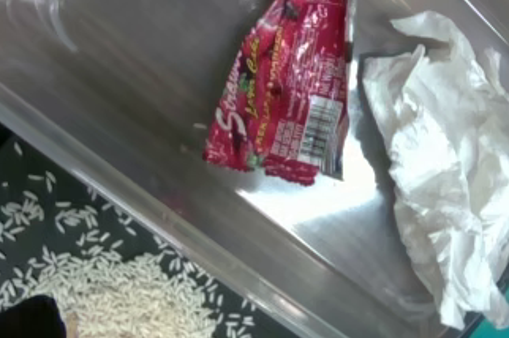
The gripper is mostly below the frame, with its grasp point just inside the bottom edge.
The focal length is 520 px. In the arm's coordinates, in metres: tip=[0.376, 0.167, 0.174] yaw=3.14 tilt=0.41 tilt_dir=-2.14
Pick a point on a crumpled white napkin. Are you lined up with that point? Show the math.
Crumpled white napkin: pixel (468, 174)
Where the gripper would land: (230, 170)
Error right in the picture ≈ 0.116 m
Error up in the picture ≈ 0.001 m
Picture right, in the arm's axes = (cos(yaw), sin(yaw)) = (cos(3.14), sin(3.14)) = (-1.000, 0.002)
Picture up, in the arm's axes = (-sin(yaw), cos(yaw)) = (-0.002, -1.000)
Move = error right * picture right + error up * picture up = 0.116 * (-1.000, 0.002) + 0.001 * (-0.002, -1.000) = (-0.116, -0.001) m
Target = tip + move = (0.376, 0.167) + (-0.116, -0.001) = (0.260, 0.166) m
Distance to move = sqrt((-0.116)^2 + (-0.001)^2) = 0.116 m
Lined up (within 0.02 m)? 0.116 >= 0.02, so no
